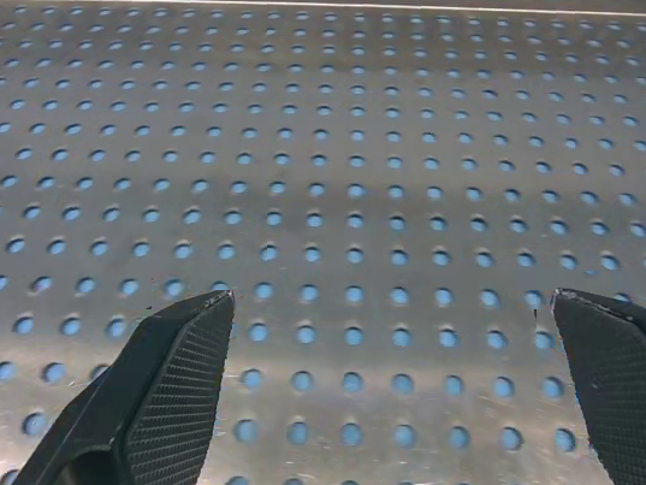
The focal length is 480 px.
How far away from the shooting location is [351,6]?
12.00 inches

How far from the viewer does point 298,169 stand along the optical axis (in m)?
0.229

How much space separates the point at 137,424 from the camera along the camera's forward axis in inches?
2.40

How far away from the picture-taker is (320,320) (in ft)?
0.610

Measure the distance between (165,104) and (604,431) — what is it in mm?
244

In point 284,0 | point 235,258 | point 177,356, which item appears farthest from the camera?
point 284,0

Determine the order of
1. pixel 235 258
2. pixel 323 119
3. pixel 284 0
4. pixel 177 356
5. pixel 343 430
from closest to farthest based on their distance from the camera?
pixel 177 356 < pixel 343 430 < pixel 235 258 < pixel 323 119 < pixel 284 0

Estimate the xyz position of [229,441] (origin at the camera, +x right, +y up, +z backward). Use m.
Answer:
(-0.032, -0.068, -0.162)

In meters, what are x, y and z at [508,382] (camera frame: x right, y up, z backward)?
(0.068, -0.052, -0.172)

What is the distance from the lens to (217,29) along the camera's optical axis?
0.956ft

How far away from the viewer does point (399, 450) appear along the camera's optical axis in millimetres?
160

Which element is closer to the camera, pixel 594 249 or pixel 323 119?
pixel 594 249

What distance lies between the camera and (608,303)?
85 mm

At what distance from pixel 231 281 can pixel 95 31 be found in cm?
19.8

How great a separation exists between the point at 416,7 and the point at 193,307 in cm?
28.4

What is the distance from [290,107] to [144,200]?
91 mm

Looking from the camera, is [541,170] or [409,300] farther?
[541,170]

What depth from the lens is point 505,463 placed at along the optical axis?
0.157 meters

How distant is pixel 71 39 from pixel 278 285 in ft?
0.697

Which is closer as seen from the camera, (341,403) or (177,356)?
(177,356)

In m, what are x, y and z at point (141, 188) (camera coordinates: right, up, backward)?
(-0.084, 0.025, -0.223)

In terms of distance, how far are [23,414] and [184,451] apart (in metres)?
0.128

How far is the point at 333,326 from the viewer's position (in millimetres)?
185
